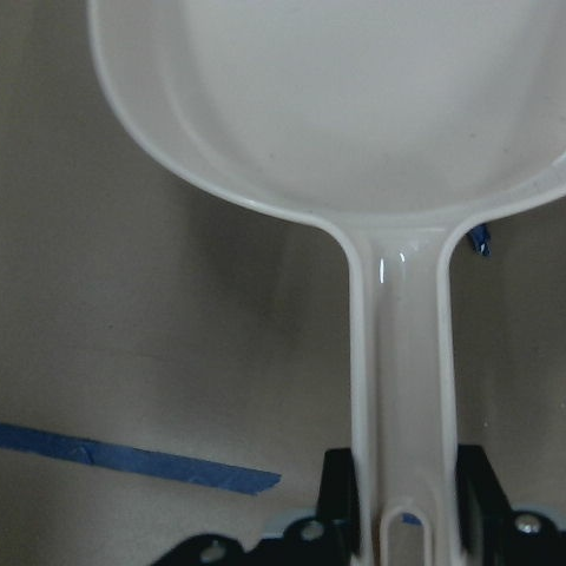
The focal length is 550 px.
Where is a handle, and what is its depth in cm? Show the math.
Position in the image: (402, 360)
Opposite edges: (395, 229), (408, 512)
Span in pixels = sqrt((408 - 395)^2 + (512 - 229)^2) = 283 px
Actual span: about 8.1 cm
Distance from the camera = focal length * actual span / span in pixels = 550 * 8.1 / 283 = 15.7 cm
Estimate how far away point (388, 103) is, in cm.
21.9
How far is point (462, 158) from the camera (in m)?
0.216
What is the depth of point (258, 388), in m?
0.225
